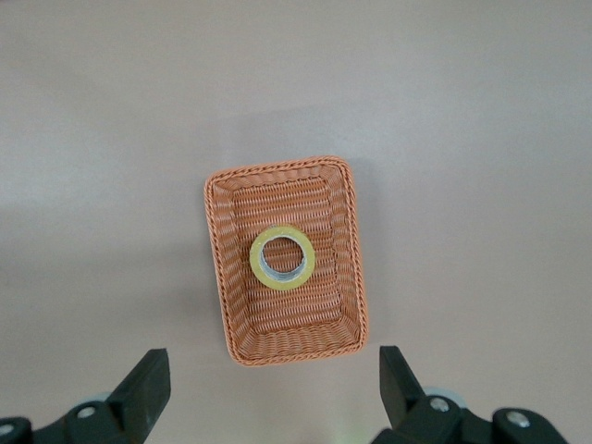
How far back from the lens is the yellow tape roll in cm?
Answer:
Approximately 62.0 centimetres.
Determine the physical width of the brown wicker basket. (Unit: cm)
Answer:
Approximately 24.4 centimetres.
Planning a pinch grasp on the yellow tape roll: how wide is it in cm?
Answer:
Approximately 11.1 centimetres.
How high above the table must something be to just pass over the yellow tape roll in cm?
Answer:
Approximately 5.0 centimetres.
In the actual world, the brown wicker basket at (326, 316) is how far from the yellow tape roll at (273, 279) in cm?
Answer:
Approximately 13.3 centimetres.
